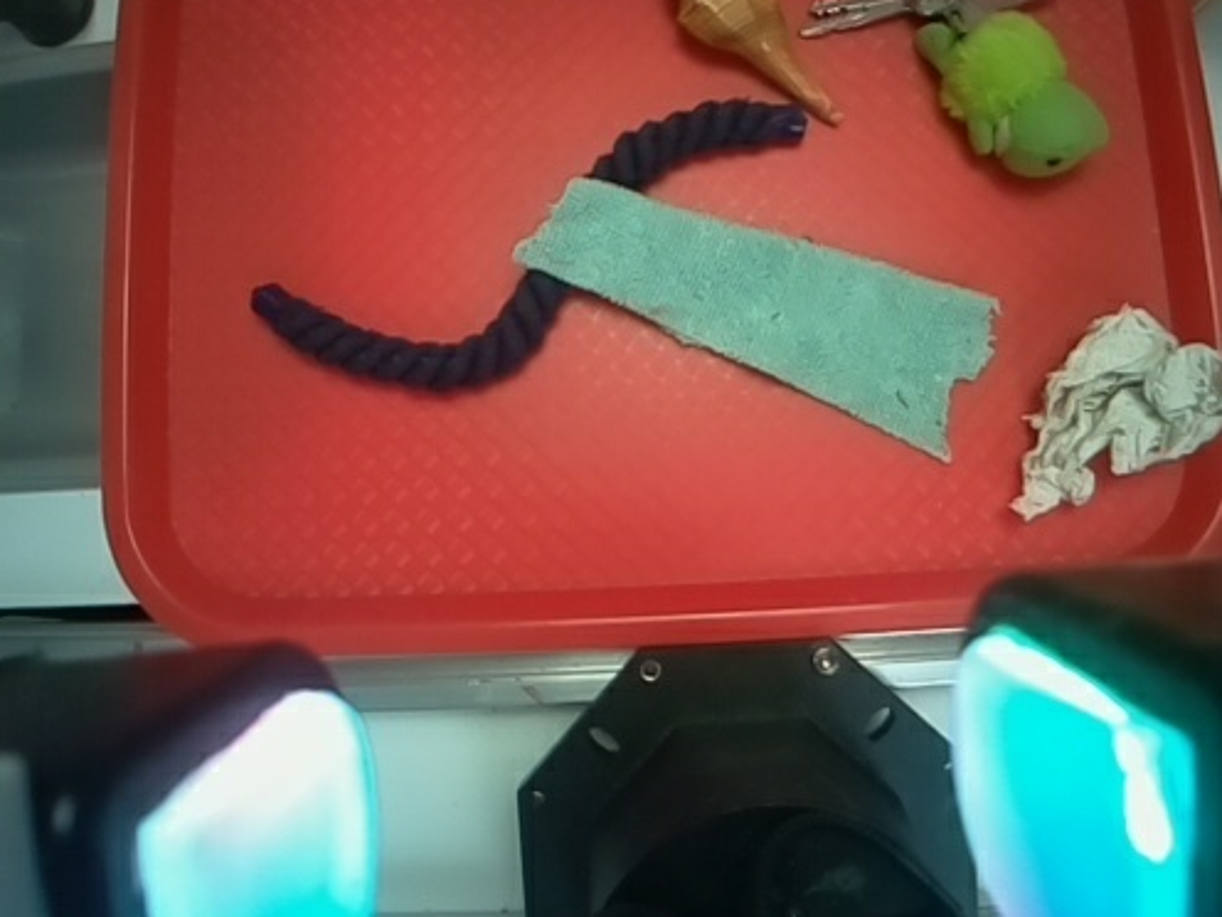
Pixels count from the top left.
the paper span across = 66mm
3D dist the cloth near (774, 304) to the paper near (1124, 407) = 124mm
